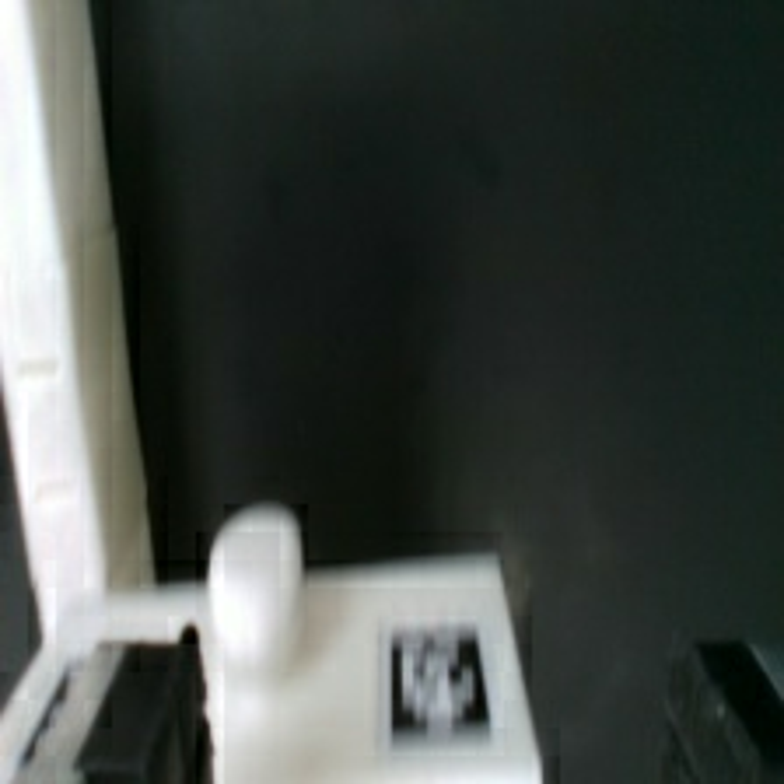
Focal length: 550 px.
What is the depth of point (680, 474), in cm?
19.0
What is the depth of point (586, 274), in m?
0.177
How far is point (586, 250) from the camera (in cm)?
17.6
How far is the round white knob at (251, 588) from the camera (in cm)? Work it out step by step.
Actual size ~ 1.8 cm
Edge pixels: (208, 588), (299, 588)
Apparent size = 299 - 208 = 91 px
Depth = focal length * actual size / apparent size = 550 * 1.8 / 91 = 10.9 cm
